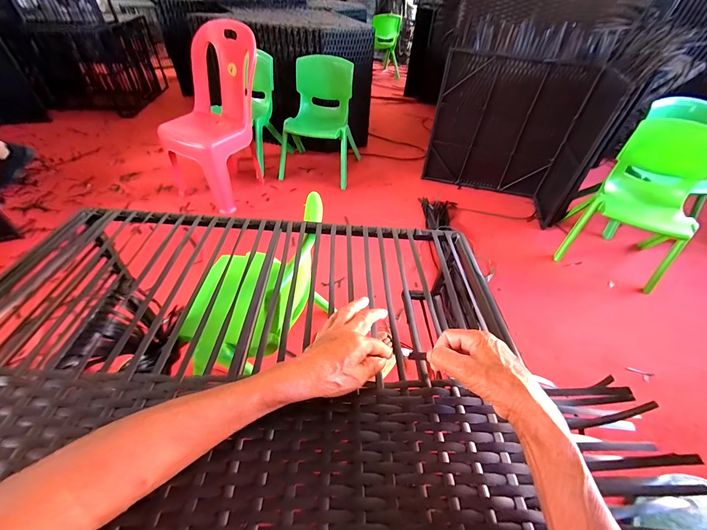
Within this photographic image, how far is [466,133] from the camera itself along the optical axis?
1.49 metres

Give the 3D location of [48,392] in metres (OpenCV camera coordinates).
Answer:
(-0.300, 0.126, 0.300)

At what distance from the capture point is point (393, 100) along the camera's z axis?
252.6 cm

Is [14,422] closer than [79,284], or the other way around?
[14,422]

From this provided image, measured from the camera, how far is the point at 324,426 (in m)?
0.30

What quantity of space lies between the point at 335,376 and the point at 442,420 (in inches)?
4.98

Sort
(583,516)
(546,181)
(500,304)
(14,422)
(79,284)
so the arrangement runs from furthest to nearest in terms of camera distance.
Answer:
(546,181), (500,304), (79,284), (14,422), (583,516)

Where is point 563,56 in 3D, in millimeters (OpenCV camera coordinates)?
(837, -832, 1213)

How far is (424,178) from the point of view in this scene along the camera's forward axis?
1669mm

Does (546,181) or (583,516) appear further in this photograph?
(546,181)

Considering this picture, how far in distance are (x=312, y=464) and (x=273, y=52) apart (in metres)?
1.86

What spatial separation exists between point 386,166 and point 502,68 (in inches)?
27.83

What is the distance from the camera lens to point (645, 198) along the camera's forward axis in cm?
113.4

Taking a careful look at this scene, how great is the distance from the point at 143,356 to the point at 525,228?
1.53 metres

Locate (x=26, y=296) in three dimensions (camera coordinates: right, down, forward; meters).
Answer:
(-0.450, 0.043, 0.420)

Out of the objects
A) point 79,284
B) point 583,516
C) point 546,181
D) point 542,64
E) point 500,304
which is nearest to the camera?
point 583,516

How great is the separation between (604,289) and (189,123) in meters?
1.86

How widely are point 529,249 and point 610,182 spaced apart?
0.37 m

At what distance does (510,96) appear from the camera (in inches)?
53.17

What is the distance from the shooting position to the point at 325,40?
1.51m

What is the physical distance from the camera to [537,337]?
1006 millimetres

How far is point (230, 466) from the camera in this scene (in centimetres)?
27.1

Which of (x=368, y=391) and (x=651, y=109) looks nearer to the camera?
(x=368, y=391)
